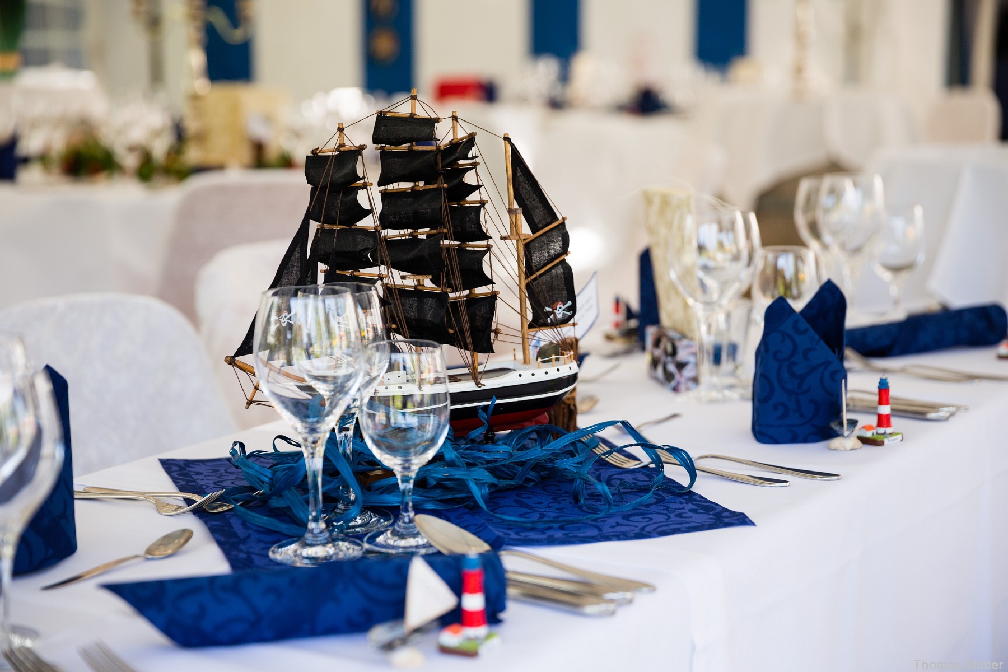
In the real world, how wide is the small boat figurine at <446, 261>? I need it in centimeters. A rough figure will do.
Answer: It's about 33 cm across.
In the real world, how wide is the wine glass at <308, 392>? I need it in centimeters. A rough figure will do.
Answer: It's about 7 cm across.
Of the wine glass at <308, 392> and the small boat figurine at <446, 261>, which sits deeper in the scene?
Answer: The small boat figurine lies farther out.
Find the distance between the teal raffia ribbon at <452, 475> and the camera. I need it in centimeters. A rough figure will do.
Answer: That's 135 cm.
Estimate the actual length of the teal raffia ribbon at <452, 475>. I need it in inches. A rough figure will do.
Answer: close to 16 in
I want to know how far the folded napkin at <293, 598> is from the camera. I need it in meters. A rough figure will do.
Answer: Roughly 1.11 m from the viewpoint.
